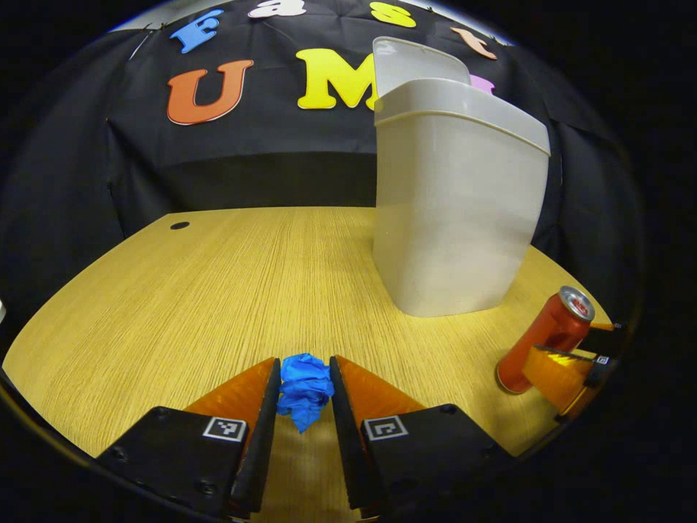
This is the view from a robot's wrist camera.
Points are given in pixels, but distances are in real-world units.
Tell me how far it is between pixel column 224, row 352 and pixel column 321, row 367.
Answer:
11.8 cm.
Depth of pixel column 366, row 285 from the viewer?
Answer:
31.6 cm.
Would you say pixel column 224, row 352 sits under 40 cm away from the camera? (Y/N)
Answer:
Y.
